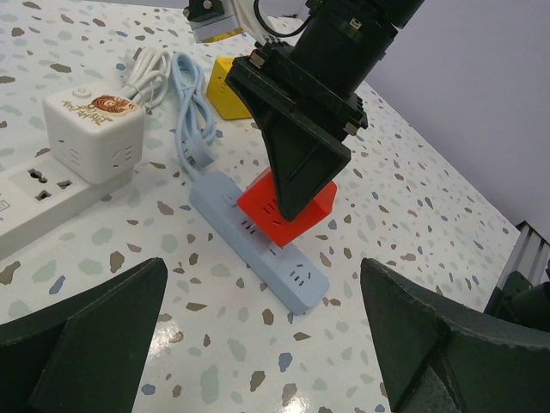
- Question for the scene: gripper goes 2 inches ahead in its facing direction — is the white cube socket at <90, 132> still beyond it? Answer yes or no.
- yes
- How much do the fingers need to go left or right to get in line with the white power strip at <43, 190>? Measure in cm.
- Around 18.3 centimetres to the left.
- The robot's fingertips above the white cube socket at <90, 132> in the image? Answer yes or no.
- No.
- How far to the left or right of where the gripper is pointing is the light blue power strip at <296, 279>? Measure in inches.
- It's 1.0 inches to the right.
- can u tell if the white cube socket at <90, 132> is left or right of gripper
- Left, as far as I can tell.
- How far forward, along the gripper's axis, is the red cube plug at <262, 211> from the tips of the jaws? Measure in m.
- 0.110 metres forward.
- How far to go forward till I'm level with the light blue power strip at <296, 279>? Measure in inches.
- About 3.5 inches, forward only.
